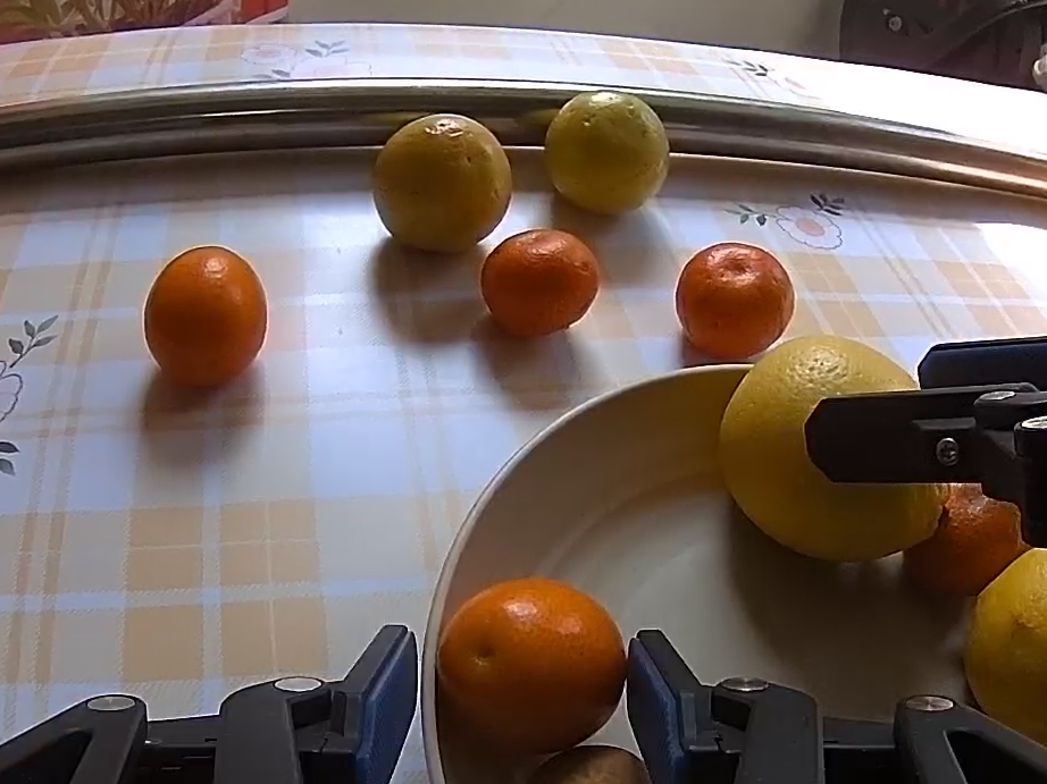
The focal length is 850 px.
Q: Can I get the width of the orange at (533,654)? Give it in mm.
A: 32 mm
Q: What's the big yellow-green fruit at (438,173)'s width? Give it in mm.
A: 44 mm
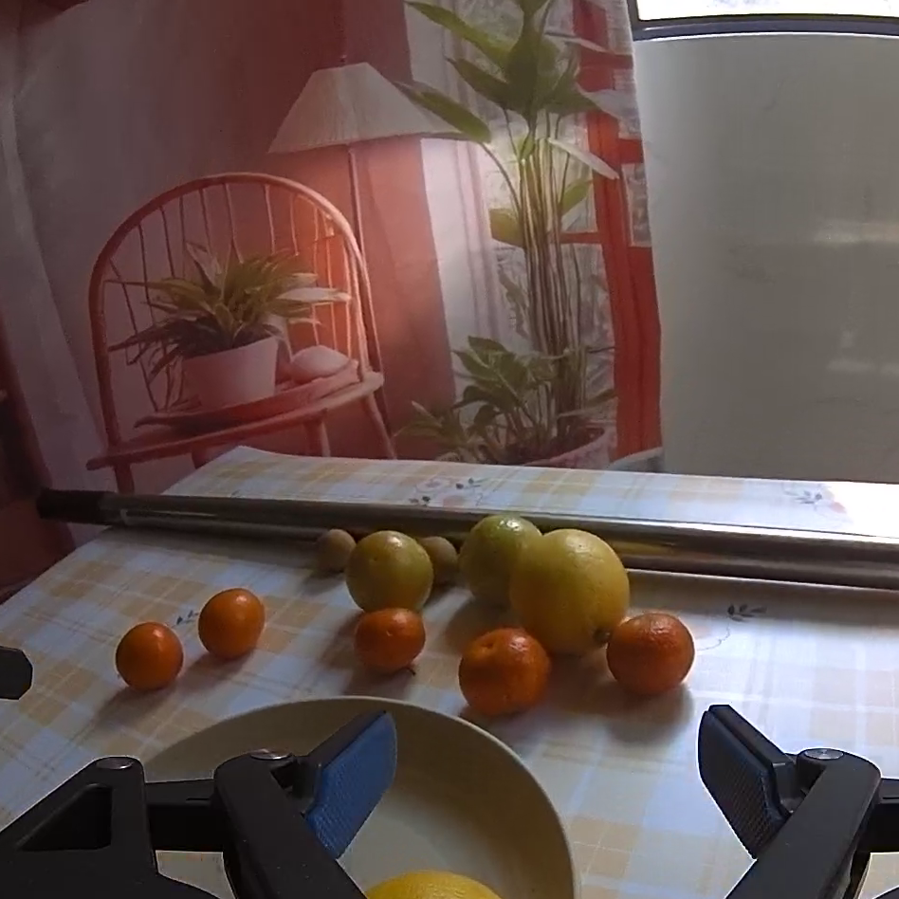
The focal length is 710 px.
Q: Can I get the width of the large orange at (504,670)? Give it in mm.
A: 39 mm
Q: What's the lemon at (567,580)'s width? Give it in mm.
A: 53 mm
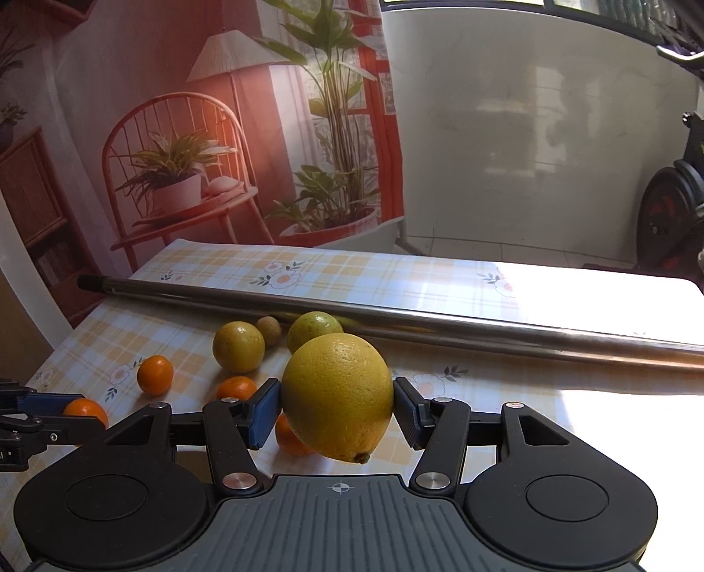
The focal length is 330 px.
Q: Can I get the width of the large lemon at (335,384)? Give it in mm.
A: 46 mm
